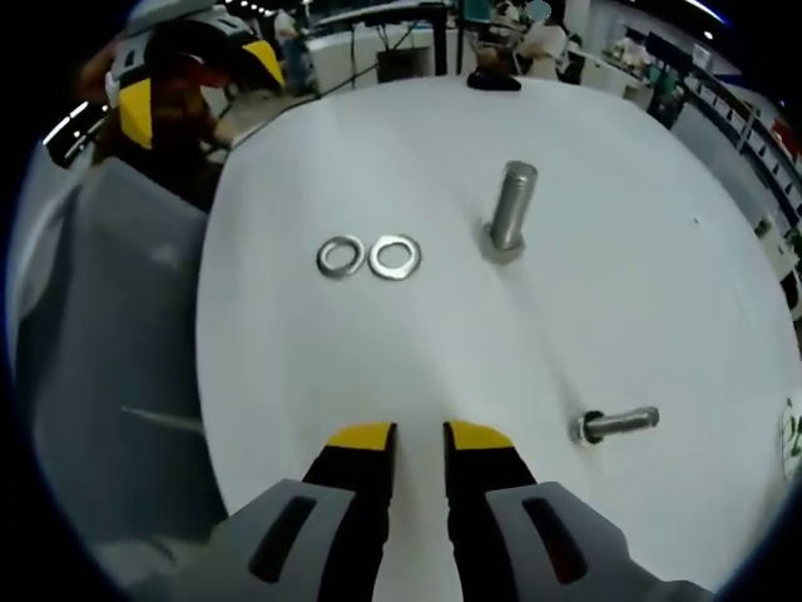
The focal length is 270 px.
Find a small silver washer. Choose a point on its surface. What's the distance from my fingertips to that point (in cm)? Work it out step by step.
Where the fingertips would meet: at (417, 427), depth: about 12.5 cm
Small silver washer: at (405, 270), depth: about 17.1 cm
Ahead = object depth - fingertip depth = 17.1 - 12.5 = 4.6 cm
Right of the fingertips: about -0.7 cm
Down from the fingertips: about -8.5 cm
Total distance = sqrt(ahead^2 + right^2 + down^2) = sqrt(4.6^2 + (-0.7)^2 + (-8.5)^2) = 9.7 cm
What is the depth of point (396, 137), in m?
0.255
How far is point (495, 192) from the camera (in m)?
0.205
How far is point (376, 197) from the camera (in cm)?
20.8
